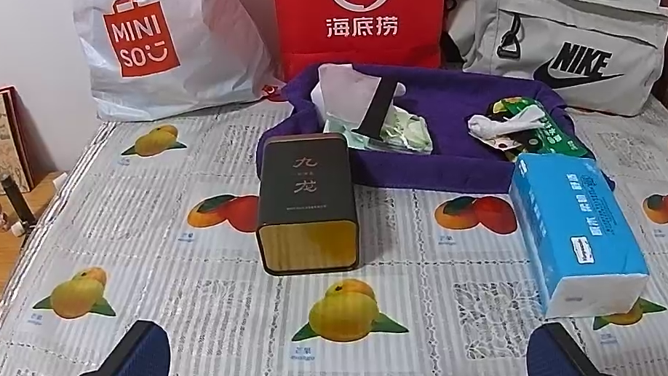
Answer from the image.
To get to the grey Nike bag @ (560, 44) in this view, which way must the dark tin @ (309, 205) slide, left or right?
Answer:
right
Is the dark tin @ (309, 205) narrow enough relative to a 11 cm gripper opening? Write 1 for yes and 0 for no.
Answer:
1
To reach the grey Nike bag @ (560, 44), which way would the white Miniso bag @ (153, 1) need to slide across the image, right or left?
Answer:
right
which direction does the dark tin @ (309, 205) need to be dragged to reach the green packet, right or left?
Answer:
right
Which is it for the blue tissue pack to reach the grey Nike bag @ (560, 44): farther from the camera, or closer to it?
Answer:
farther
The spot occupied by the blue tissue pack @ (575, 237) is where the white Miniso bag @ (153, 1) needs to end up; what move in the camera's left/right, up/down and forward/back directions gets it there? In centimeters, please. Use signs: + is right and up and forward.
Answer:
(40.8, -25.9, -11.4)
